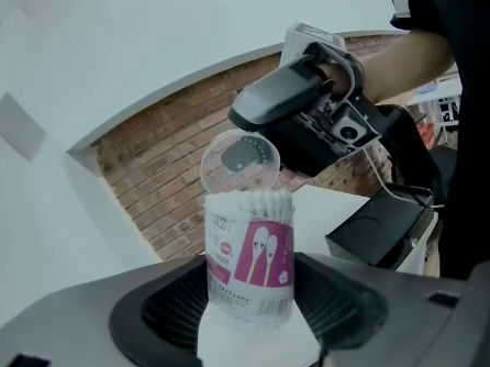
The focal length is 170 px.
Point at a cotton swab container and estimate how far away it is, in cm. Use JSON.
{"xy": [248, 223], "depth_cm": 6.9}
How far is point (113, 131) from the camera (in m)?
0.583
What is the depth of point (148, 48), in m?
0.462
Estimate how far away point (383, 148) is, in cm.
100.5
